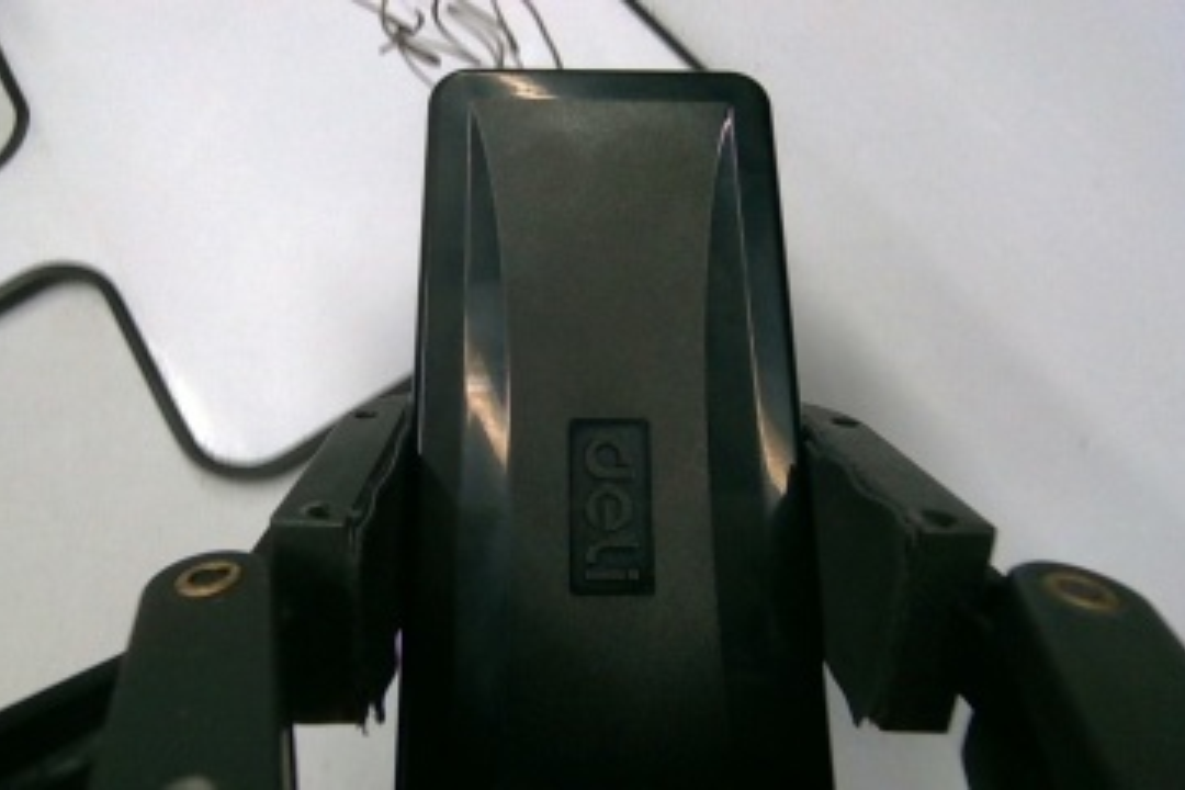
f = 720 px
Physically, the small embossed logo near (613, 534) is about 0.018 m in length.
